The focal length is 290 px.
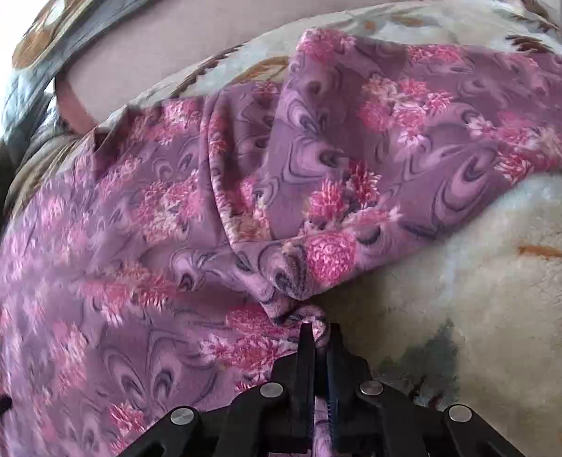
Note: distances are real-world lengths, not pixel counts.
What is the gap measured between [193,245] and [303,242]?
7.1 cm

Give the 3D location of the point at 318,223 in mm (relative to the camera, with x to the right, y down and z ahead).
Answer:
(15, -2, 117)

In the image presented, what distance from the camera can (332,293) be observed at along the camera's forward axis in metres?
0.113

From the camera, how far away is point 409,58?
0.161 meters

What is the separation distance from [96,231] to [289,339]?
0.650 ft

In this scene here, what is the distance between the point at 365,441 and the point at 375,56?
0.195m

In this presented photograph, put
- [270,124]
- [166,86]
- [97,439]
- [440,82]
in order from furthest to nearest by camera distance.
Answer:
1. [166,86]
2. [270,124]
3. [440,82]
4. [97,439]

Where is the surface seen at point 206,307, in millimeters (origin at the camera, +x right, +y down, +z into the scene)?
(-33, 34, 121)

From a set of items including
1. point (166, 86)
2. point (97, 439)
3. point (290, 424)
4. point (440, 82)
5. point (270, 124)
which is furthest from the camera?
point (166, 86)

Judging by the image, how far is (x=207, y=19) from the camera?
33.9cm

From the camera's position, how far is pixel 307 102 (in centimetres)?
13.7

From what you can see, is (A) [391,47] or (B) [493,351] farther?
(A) [391,47]

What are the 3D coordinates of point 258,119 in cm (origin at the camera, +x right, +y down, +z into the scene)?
(-1.6, -7.4, 18.7)

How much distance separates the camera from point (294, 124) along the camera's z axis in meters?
0.137

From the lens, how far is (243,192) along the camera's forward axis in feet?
0.509

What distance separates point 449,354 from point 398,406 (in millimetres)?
41

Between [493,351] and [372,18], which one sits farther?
[372,18]

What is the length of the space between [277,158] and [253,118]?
2.53 inches

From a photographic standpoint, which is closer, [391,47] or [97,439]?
[97,439]

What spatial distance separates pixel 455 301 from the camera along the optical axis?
0.293ft

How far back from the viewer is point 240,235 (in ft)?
0.444

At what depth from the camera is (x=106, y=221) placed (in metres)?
0.211

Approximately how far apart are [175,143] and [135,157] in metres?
0.050
